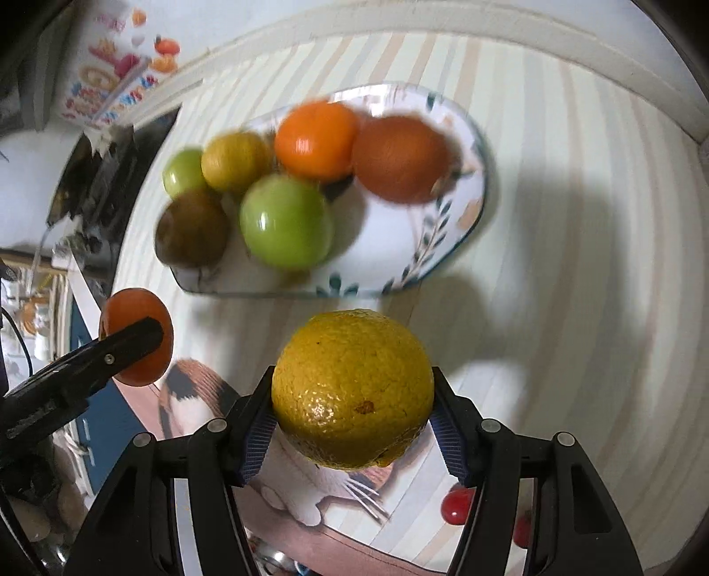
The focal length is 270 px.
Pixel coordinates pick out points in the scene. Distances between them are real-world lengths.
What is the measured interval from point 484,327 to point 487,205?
0.071m

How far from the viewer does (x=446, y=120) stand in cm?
14.1

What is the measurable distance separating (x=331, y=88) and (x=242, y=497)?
1.237 feet

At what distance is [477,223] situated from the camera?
0.141m

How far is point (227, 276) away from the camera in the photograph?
0.186m

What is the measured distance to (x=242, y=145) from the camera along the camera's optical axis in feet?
0.484

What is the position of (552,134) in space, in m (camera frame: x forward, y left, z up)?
(0.125, -0.139, 0.116)

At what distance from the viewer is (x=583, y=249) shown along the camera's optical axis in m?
0.116

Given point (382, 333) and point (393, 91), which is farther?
point (393, 91)

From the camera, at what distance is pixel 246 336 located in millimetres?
193

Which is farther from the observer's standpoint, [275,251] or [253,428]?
[275,251]

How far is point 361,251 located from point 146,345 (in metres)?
0.125

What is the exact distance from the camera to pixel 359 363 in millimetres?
80

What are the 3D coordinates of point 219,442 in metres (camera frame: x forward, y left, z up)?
(0.066, 0.039, -0.042)

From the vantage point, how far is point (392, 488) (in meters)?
0.143

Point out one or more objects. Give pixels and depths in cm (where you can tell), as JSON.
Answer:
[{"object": "striped tablecloth", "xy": [553, 221], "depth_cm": 12.5}, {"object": "colourful box", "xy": [111, 79]}, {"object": "brown kiwi", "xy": [191, 228], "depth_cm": 14.6}, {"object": "yellow-orange citrus", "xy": [352, 388], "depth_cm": 7.7}, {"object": "plate", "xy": [385, 247], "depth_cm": 15.3}, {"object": "small red fruit", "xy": [455, 507]}]

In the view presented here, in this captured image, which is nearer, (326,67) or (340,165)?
(340,165)

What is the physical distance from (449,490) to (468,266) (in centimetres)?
13.5
